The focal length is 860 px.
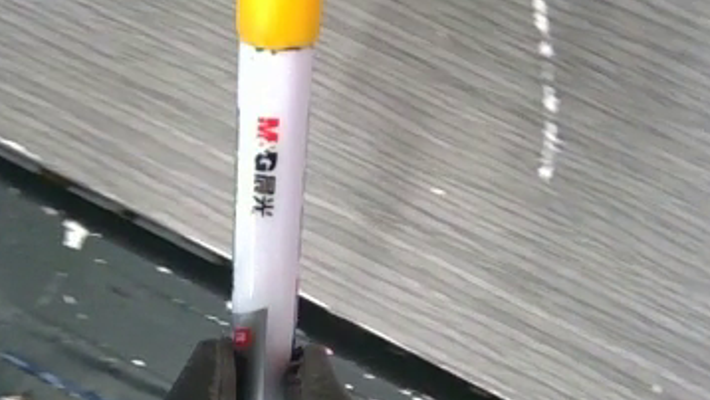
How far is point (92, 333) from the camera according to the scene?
0.262 meters

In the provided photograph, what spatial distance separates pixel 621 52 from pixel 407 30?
0.047 meters

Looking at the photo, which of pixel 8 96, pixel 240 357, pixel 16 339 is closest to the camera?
pixel 240 357

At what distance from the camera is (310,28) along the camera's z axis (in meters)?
0.111

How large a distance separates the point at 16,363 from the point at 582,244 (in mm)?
182

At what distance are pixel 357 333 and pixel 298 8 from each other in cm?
14.7

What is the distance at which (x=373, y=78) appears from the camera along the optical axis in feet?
0.686

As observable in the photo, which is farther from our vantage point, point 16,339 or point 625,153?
point 16,339

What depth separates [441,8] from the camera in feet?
0.653

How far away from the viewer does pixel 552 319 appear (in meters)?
0.224

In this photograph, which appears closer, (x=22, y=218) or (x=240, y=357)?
(x=240, y=357)

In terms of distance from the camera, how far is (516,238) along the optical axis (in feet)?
0.712

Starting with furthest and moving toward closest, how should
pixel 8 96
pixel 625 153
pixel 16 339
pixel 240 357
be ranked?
pixel 16 339 → pixel 8 96 → pixel 625 153 → pixel 240 357

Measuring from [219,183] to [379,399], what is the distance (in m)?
0.078

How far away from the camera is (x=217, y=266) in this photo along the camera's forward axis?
248 mm

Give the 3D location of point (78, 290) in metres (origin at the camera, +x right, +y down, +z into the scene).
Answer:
(-0.085, 0.028, 0.256)

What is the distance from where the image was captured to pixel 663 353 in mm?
220

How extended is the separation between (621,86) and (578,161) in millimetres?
20

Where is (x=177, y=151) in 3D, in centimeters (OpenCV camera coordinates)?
(-4.8, -1.3, 23.0)

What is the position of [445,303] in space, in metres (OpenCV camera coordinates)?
(0.023, 0.028, 0.229)

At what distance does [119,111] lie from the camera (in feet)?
0.752

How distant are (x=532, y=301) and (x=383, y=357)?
0.150ft
